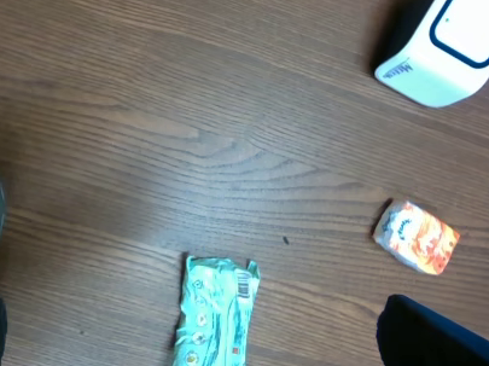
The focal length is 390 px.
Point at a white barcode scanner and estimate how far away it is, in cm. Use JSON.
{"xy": [471, 9], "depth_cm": 35.7}
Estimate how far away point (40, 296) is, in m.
0.369
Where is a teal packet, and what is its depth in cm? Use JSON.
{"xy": [219, 283], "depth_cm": 37.1}
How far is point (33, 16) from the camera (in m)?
0.376
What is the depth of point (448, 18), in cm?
35.8
